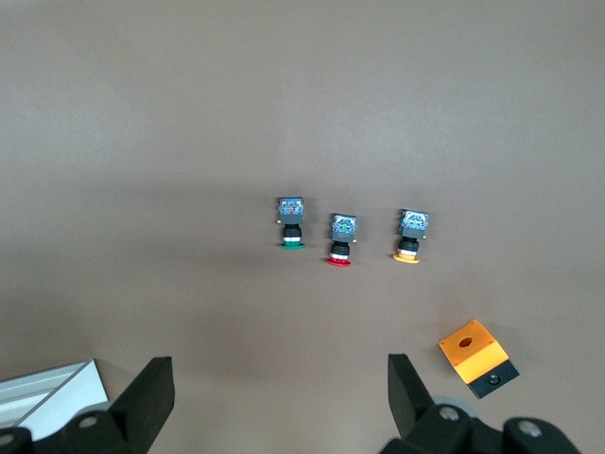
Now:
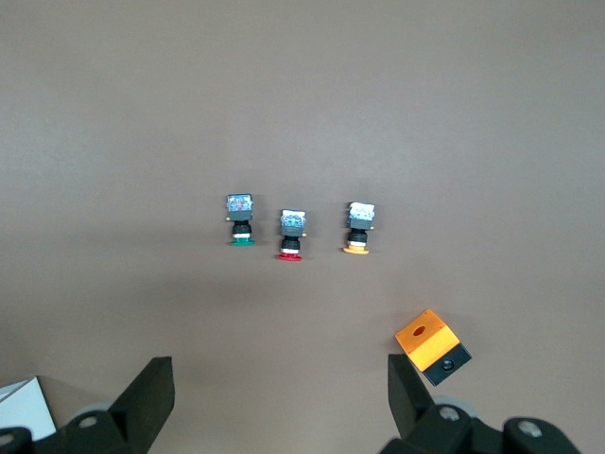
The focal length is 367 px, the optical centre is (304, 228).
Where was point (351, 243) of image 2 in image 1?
[401, 251]
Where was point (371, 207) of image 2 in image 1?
[424, 216]
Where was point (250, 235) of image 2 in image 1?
[300, 238]
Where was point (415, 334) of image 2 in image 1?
[461, 345]
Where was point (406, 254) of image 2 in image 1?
[456, 264]
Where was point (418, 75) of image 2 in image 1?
[485, 78]
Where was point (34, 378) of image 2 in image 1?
[92, 361]
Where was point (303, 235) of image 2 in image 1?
[354, 241]
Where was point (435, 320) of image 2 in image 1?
[483, 332]
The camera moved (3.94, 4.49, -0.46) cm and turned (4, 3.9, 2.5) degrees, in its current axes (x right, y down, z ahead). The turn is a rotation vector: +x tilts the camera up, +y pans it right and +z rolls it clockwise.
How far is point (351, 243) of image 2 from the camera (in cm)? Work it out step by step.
Match in image 1: (401, 251)
Lens distortion: small
With the camera's turn undone = (401, 251) rotated by (-4, -3.9, -2.5) degrees = (377, 273)
Shift in y = 273 - 243 = 30 px
Pixels from centre = 273 - 228 = 45 px
Depth = (focal length · move down - pixels from centre · move ahead) / shift = (367 · 4.49 - 45 · (-0.46)) / 30 = (1647.83 - (-20.7)) / 30 = 1668.53 / 30 = 55.6 cm
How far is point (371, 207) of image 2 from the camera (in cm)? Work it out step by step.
Match in image 1: (424, 216)
Lens distortion: small
With the camera's turn undone = (424, 216) rotated by (-4, -3.9, -2.5) degrees = (397, 237)
Shift in y = 237 - 207 = 30 px
Pixels from centre = 237 - 228 = 9 px
Depth = (focal length · move down - pixels from centre · move ahead) / shift = (367 · 4.49 - 9 · (-0.46)) / 30 = (1647.83 - (-4.14)) / 30 = 1651.97 / 30 = 55.1 cm
